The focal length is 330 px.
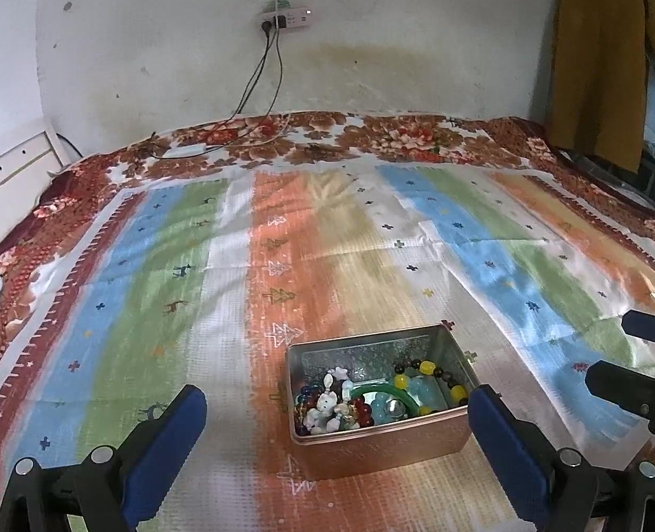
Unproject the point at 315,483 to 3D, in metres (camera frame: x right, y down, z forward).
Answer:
(-0.011, 0.166, 0.209)

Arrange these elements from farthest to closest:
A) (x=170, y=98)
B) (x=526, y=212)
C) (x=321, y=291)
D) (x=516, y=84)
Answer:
(x=516, y=84) > (x=170, y=98) > (x=526, y=212) > (x=321, y=291)

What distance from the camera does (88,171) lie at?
843mm

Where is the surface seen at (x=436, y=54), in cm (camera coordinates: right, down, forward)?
(40.7, -82.9, 100.7)

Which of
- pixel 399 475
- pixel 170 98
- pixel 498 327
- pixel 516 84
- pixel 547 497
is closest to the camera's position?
pixel 547 497

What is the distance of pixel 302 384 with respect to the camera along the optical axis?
273 mm

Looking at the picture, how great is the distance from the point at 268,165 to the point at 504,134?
0.899m

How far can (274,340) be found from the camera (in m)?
0.345

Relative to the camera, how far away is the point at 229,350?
1.072 feet

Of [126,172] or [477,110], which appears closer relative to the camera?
[126,172]

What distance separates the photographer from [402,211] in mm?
600

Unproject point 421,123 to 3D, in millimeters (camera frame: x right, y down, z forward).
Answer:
(340, -533, 1082)

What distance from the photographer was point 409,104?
112.5 centimetres

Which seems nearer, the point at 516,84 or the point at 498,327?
the point at 498,327

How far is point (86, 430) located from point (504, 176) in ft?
3.599

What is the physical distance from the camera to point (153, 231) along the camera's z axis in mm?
566

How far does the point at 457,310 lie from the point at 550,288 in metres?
0.192

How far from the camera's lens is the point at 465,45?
985 mm

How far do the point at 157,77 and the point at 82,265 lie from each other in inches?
31.59

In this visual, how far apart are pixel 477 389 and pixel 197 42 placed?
1229mm

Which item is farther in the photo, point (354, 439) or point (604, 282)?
point (604, 282)

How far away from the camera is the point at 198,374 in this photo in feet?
0.974

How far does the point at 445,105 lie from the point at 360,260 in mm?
1022
